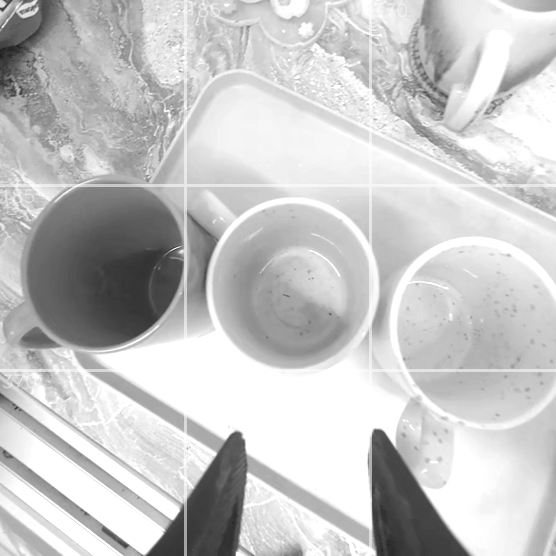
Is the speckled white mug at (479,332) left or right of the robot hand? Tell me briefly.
Right, judging by the image.
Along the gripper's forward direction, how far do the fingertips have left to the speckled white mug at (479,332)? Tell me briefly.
Approximately 5.0 inches.
